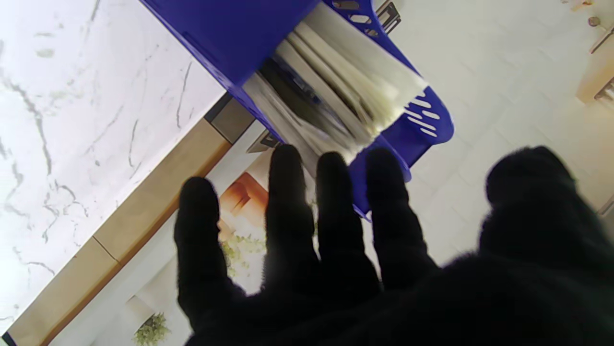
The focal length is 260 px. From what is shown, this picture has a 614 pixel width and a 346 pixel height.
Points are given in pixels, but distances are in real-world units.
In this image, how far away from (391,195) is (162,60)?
0.298 meters

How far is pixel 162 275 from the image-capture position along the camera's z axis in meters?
0.584

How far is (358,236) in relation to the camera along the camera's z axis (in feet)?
0.347

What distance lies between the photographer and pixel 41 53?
7.48 inches

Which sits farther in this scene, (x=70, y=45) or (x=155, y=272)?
(x=155, y=272)

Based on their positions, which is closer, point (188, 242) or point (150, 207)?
point (188, 242)

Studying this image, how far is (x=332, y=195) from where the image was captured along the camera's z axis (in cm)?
11.6

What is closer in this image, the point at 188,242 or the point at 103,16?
the point at 188,242

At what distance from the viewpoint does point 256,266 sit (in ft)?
1.914

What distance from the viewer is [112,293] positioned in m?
0.585

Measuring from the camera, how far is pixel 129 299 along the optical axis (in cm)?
58.7

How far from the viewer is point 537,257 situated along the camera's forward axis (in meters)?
0.058

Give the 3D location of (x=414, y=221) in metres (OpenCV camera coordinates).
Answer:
(0.047, 0.020, 0.107)

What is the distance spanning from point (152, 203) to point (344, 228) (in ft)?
1.832

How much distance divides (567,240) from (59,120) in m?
0.351

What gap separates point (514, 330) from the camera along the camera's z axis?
0.045 metres

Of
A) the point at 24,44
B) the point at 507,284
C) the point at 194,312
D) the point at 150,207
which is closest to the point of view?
the point at 507,284

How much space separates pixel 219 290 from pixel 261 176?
0.467m

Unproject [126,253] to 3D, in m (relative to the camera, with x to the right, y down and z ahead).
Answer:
(-0.378, 0.175, 0.569)

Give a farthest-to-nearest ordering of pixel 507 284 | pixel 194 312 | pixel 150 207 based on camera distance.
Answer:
pixel 150 207, pixel 194 312, pixel 507 284

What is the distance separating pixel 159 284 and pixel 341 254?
2.065 ft

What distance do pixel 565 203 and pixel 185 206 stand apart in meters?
0.115

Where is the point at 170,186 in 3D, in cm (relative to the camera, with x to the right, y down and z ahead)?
(-27.2, 2.7, 55.1)
